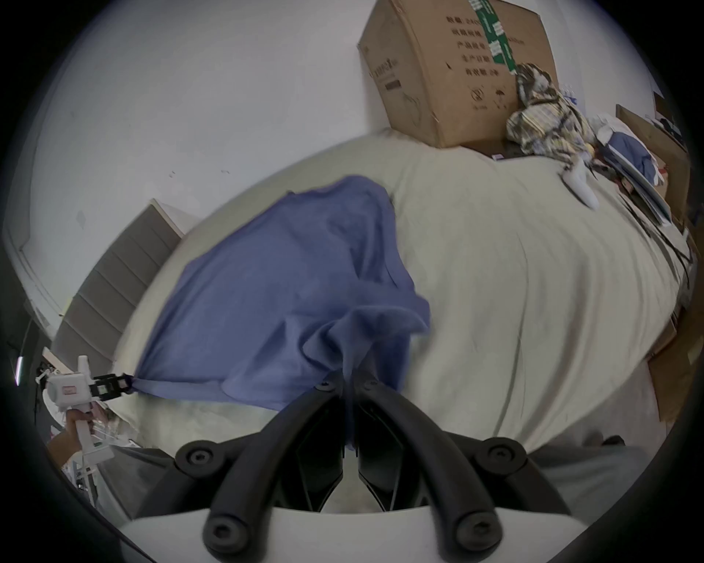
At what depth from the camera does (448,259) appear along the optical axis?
0.732 feet

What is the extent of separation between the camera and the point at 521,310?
153 mm

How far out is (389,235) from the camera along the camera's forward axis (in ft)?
0.89

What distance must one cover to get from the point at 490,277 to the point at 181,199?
1.61m

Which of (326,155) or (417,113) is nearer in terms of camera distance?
(417,113)

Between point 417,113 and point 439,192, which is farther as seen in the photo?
point 417,113

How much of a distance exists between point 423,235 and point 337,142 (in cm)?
96.3

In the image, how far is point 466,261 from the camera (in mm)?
212

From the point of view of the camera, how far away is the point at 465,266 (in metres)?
0.21

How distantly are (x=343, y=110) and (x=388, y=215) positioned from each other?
0.92m

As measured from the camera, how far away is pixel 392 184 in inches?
15.21

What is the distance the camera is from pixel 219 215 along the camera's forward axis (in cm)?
90.7

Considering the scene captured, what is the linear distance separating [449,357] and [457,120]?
589 mm

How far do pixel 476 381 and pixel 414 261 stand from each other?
148 millimetres

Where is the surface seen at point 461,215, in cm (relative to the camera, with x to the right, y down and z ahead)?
(15.5, -9.5, 26.2)

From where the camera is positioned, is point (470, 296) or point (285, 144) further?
point (285, 144)

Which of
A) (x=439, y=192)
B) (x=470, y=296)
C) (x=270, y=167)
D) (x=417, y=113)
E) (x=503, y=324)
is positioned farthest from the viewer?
(x=270, y=167)

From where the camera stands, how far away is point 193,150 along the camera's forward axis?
0.81m

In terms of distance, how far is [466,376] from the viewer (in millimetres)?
141

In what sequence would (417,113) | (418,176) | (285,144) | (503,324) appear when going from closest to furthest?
(503,324) → (418,176) → (417,113) → (285,144)

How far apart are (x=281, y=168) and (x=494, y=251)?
1134mm

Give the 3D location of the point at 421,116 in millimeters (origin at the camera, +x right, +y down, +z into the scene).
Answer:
(206, -493, 468)

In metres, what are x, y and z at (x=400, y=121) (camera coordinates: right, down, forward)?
(0.201, -0.661, 0.679)
